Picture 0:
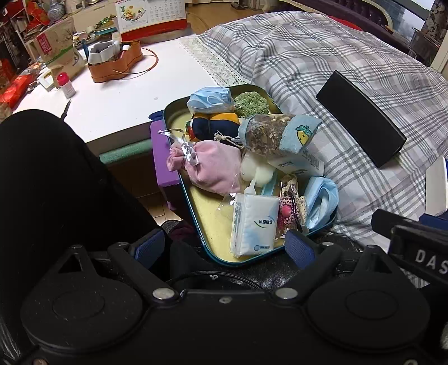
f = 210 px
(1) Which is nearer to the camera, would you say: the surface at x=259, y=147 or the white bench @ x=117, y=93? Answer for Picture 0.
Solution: surface at x=259, y=147
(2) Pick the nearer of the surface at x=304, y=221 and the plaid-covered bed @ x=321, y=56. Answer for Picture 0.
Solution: surface at x=304, y=221
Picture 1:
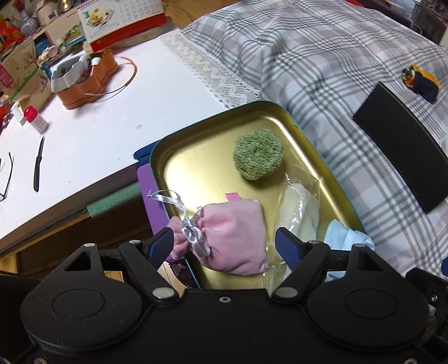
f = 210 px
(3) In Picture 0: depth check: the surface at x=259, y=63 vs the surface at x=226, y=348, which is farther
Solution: surface at x=259, y=63
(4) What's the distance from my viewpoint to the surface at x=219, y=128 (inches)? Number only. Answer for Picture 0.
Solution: 12.2
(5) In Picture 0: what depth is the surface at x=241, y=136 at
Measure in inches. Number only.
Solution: 10.9
